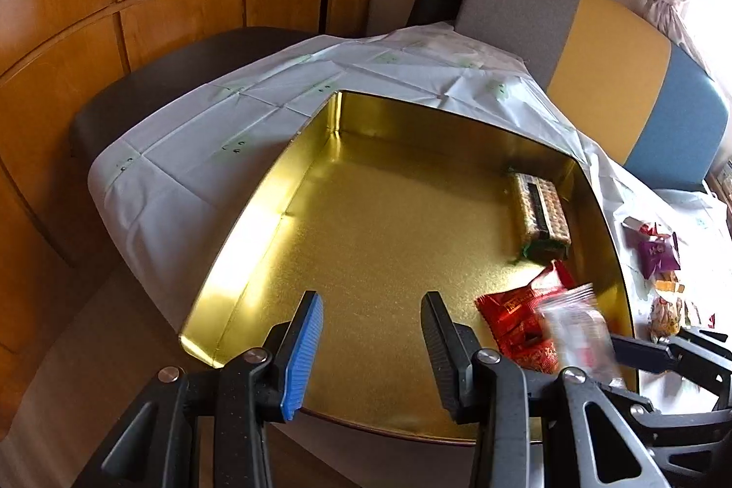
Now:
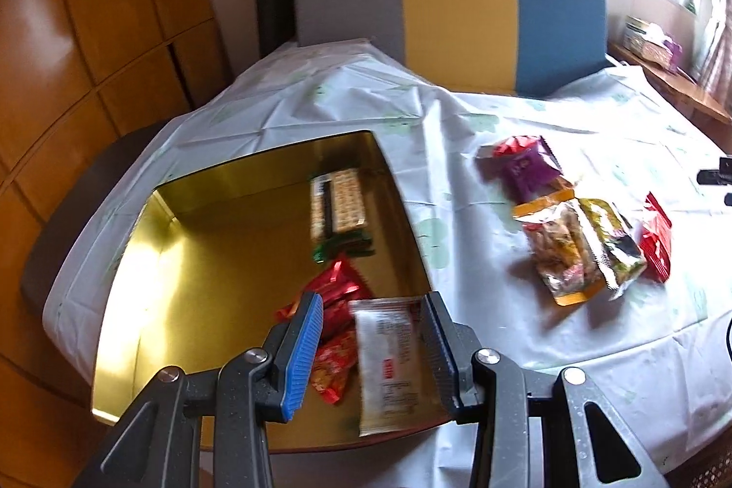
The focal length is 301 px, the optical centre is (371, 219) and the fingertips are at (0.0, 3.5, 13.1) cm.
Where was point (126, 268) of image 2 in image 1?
[282, 164]
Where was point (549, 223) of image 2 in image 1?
[669, 304]
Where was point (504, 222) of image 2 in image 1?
[636, 288]
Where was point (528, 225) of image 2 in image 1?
[660, 299]
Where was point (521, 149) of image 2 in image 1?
[658, 235]
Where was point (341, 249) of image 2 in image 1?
[544, 254]
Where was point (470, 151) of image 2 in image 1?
[619, 216]
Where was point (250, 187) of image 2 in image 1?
[440, 145]
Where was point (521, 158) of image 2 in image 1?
[658, 243]
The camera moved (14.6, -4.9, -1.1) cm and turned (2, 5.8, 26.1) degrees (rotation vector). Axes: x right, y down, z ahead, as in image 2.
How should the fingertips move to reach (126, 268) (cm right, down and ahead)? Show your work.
Same point in image 1: (282, 164)
Lens distortion: too large to triangulate
Depth by eye ≈ 22.2 cm
Right of the camera ≈ -24.2 cm
Down from the camera ≈ 4.9 cm
Offset = (right, down, depth) − fingertips = (-24.2, 4.9, 22.2) − (0.0, 3.5, 13.1) = (-24.2, 1.4, 9.1) cm
Between the fingers? no
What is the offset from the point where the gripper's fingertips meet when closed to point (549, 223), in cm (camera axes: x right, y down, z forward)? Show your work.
Same point in image 1: (669, 304)
Lens distortion: too large to triangulate
Depth by eye ≈ 22.0 cm
Right of the camera ≈ 14.9 cm
Down from the camera ≈ 0.4 cm
Offset = (right, down, depth) − fingertips = (14.9, 0.4, 22.0) − (0.0, 3.5, 13.1) = (14.9, -3.1, 8.9) cm
Between the fingers? no
